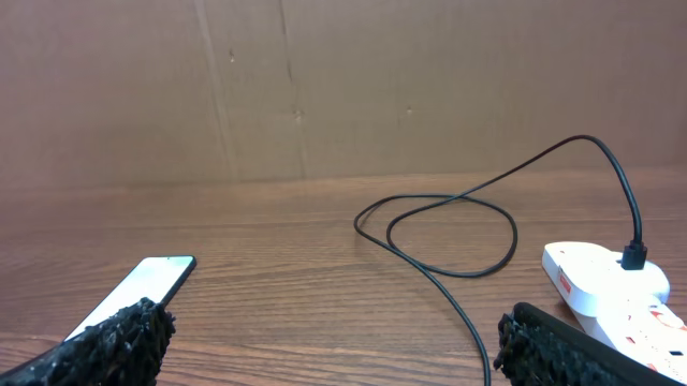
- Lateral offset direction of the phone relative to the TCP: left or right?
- left
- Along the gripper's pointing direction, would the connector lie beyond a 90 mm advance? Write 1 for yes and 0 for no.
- 1
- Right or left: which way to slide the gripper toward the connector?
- right
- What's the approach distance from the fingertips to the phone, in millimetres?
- 254 mm
